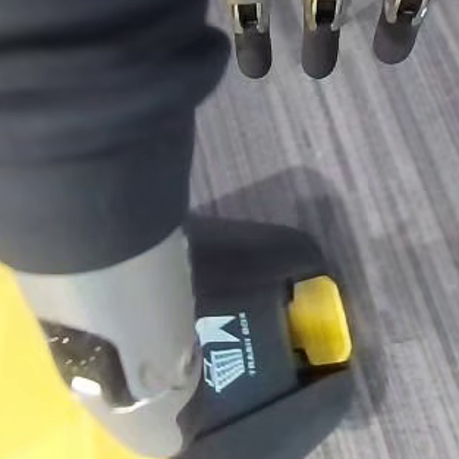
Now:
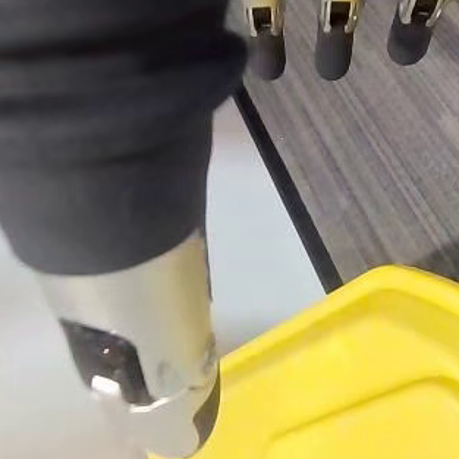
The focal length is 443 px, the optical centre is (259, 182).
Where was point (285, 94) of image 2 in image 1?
hidden
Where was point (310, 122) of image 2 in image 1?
hidden
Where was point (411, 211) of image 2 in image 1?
[238, 161]
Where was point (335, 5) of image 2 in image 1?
on the gripper
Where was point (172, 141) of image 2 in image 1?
on the gripper
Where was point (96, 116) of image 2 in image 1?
on the gripper
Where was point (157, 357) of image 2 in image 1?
on the gripper
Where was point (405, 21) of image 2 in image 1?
on the gripper
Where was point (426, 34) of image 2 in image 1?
on the gripper
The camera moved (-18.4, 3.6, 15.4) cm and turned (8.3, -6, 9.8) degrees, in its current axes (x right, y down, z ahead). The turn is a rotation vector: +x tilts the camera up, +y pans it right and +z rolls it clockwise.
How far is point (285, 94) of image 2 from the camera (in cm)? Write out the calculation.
Match in image 1: hidden, so can't triangulate
Depth ≈ 89.5 cm
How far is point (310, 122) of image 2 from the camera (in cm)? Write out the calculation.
Match in image 1: hidden, so can't triangulate
Depth ≈ 84.3 cm
